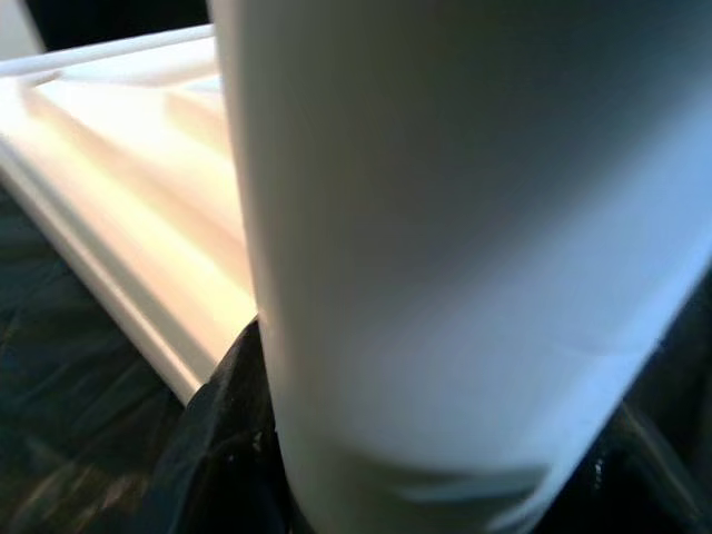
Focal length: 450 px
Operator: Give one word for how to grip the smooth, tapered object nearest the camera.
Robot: Gently
Operator: The spot @ 445,256 — depth, in inches? No need to be exact.
Robot: 2
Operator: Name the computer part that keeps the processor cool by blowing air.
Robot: A fan
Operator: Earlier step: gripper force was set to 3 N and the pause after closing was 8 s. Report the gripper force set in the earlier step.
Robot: 3 N
Operator: What distance separates the spot at pixel 683,136 from the camera, in inches? No need to be exact.
Robot: 2
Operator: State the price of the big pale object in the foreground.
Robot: The photo can't show what it costs, so I can't tell.
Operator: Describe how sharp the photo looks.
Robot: It looks soft and blurry, with little fine detail.
